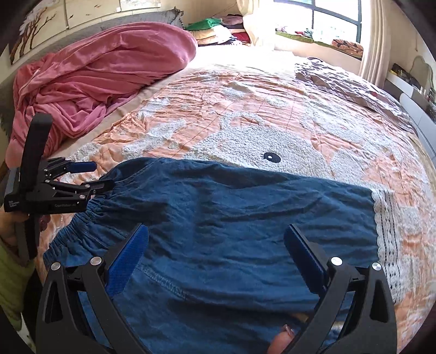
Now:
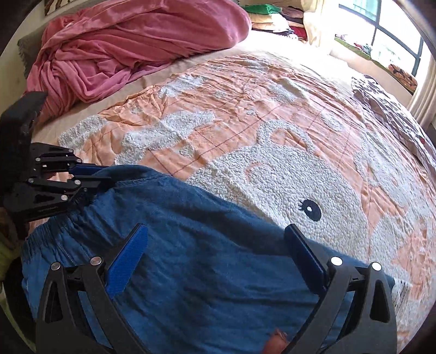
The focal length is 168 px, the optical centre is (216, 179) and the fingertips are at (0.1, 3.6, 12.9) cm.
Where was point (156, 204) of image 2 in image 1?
[164, 173]
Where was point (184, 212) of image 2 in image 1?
[184, 173]
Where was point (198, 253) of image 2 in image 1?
[199, 196]
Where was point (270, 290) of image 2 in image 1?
[258, 207]
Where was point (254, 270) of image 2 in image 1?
[242, 197]
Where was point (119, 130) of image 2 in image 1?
[116, 146]
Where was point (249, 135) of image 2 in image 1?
[214, 126]
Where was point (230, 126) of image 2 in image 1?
[199, 124]
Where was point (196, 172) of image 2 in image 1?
[183, 155]
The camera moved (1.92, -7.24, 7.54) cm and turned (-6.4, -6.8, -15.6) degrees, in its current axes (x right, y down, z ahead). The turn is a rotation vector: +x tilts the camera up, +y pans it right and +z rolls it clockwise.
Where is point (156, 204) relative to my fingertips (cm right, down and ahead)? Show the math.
In image 1: (164, 173)
Lens distortion: small
Corrected for the turn = (164, 173) rotated by (6.4, 6.8, 15.6) degrees = (190, 144)
Parallax in y = 144 - 204 = -60 px
Pixels from centre = 144 - 179 = -35 px
Depth = (focal length * move down - pixels from centre * move ahead) / parallax = (168 * (-7.24) - (-35) * 7.54) / (-60) = (-1216.32 - (-263.9)) / (-60) = -952.42 / (-60) = 15.9 cm
Right of the camera: about -6.0 cm
Down from the camera: about 2.6 cm
Offset = (right, down, depth) - fingertips = (-6.0, 2.6, 15.9) - (0.1, 3.6, 12.9) = (-6.1, -1.0, 3.0) cm
Between the fingers? no
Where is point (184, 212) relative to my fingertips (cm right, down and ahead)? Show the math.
In image 1: (184, 173)
Lens distortion: small
Corrected for the turn = (184, 173) rotated by (6.4, 6.8, 15.6) degrees = (209, 149)
Parallax in y = 149 - 212 = -63 px
Pixels from centre = 149 - 179 = -30 px
Depth = (focal length * move down - pixels from centre * move ahead) / parallax = (168 * (-7.24) - (-30) * 7.54) / (-63) = (-1216.32 - (-226.2)) / (-63) = -990.12 / (-63) = 15.7 cm
Right of the camera = (x - centre x) * depth / focal length = (184 - 216) * 15.7 / 168 = -3.0 cm
Down from the camera = (y - centre y) * depth / focal length = (212 - 179) * 15.7 / 168 = 3.1 cm
Offset = (right, down, depth) - fingertips = (-3.0, 3.1, 15.7) - (0.1, 3.6, 12.9) = (-3.1, -0.5, 2.8) cm
Between the fingers? no
